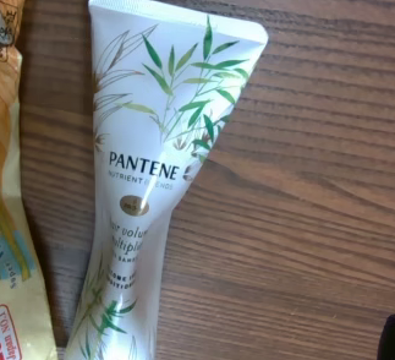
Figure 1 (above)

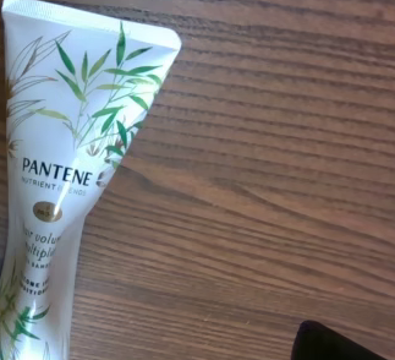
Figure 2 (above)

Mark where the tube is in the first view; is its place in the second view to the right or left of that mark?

left

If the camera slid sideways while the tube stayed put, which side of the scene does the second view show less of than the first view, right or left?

left

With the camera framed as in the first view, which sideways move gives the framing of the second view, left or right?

right

